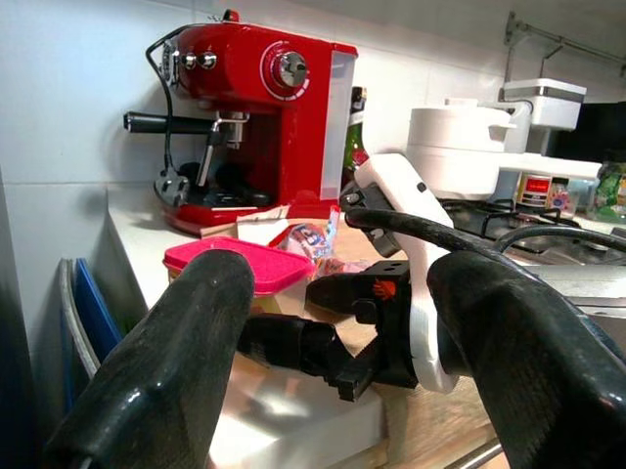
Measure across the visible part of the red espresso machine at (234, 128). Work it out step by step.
Physical span: about 25.0 cm
Edges: (223, 222), (248, 25)
Span in pixels = sqrt((248 - 223)^2 + (222 - 25)^2) = 199 px
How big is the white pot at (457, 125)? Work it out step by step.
Physical span: about 17.7 cm
Edges: (411, 121), (506, 131)
Span in pixels = sqrt((506 - 411)^2 + (131 - 121)^2) = 96 px
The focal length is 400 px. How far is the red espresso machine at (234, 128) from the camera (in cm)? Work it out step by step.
Distance = focal length * physical span / span in pixels = 400 * 25.0 / 199 = 50.3 cm
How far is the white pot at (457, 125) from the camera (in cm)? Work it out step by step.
Distance = focal length * physical span / span in pixels = 400 * 17.7 / 96 = 73.8 cm
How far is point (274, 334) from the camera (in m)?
0.195
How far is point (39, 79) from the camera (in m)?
0.560
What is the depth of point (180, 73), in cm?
51.9
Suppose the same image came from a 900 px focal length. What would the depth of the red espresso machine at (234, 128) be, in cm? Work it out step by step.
Distance = focal length * physical span / span in pixels = 900 * 25.0 / 199 = 113.1 cm
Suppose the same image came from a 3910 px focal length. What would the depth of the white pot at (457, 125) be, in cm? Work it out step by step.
Distance = focal length * physical span / span in pixels = 3910 * 17.7 / 96 = 720.9 cm
